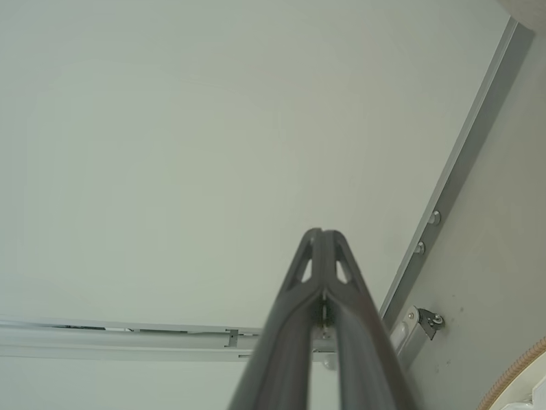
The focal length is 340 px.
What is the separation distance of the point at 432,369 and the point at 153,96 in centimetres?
84.7

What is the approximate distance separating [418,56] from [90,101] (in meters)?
0.58

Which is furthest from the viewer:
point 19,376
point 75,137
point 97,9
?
point 19,376

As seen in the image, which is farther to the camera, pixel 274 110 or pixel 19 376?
pixel 19 376

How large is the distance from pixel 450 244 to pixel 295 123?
0.47m

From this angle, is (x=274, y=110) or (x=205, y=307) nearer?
(x=274, y=110)

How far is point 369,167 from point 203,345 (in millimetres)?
608

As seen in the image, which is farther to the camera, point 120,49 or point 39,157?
point 39,157

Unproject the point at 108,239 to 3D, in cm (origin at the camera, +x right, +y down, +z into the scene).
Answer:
(-34.9, 7.4, 76.1)

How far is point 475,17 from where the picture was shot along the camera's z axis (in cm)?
54.0

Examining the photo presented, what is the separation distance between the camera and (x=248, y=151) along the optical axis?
66.8 centimetres

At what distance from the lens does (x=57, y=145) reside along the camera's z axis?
0.65 metres

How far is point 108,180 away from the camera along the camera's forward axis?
0.69 metres

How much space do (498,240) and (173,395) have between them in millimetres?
742

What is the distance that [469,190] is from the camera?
2.323 feet

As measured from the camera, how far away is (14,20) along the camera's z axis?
21.33 inches

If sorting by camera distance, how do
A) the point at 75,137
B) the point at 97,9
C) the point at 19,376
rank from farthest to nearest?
the point at 19,376
the point at 75,137
the point at 97,9

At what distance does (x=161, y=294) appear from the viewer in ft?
2.81

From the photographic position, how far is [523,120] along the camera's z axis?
0.58 m

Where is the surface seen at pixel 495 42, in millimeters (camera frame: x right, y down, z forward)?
(400, -294, 559)

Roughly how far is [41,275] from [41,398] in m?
0.26

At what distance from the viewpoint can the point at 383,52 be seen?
573 mm

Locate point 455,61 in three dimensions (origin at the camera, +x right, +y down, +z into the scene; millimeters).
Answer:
(331, -262, 577)
